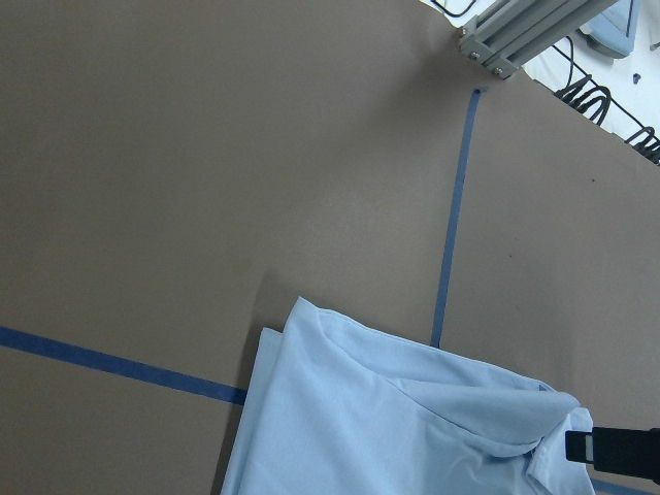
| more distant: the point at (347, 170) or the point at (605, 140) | point at (605, 140) |
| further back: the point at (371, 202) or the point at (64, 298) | point at (371, 202) |
